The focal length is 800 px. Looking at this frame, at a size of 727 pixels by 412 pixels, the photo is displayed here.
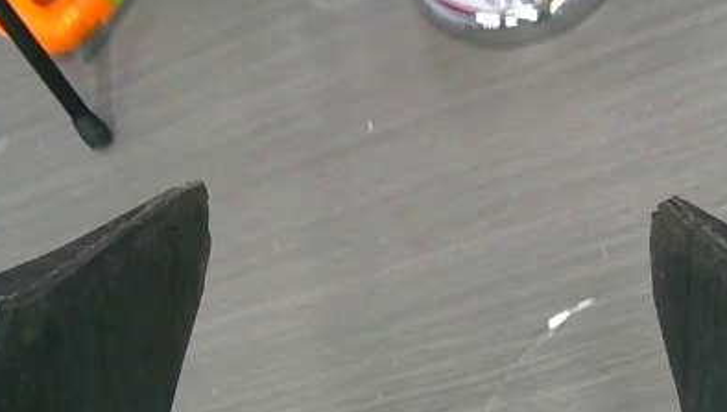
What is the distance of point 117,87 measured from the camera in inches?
23.32

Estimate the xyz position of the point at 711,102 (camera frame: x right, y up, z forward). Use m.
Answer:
(0.184, 0.054, 0.404)

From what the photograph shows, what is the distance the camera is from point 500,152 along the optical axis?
17.70 inches

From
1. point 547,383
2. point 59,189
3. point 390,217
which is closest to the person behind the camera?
point 547,383

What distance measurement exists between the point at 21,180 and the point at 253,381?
10.11 inches

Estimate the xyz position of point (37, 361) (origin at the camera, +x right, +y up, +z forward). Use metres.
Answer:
(-0.036, -0.017, 0.094)

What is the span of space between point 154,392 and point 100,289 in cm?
2.8

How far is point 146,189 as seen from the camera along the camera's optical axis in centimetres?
55.5

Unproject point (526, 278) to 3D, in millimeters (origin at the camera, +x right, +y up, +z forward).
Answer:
(88, -38, 425)

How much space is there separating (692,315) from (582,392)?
29.4cm

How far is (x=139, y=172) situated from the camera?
0.561 meters

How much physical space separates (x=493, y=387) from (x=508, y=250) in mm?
71

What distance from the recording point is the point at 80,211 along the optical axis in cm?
57.6

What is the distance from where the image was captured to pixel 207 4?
0.578 metres

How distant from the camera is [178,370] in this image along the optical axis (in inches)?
5.60

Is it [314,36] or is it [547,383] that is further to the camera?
[314,36]

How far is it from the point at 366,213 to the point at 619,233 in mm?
148

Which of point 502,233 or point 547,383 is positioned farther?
point 502,233

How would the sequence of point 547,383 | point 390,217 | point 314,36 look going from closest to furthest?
point 547,383 → point 390,217 → point 314,36

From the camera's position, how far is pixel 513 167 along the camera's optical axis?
1.456ft

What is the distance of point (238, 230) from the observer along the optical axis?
513 millimetres

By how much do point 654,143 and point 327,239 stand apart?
197 mm
